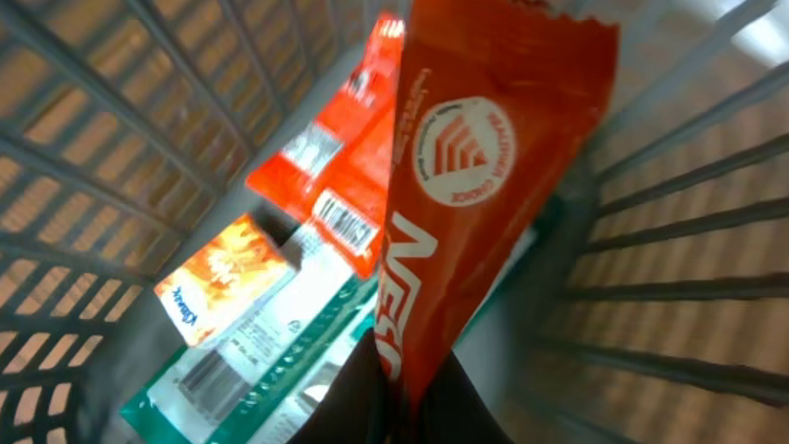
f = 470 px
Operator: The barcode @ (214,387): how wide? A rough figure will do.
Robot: 4 cm
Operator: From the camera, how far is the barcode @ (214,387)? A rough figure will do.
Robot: 29 cm
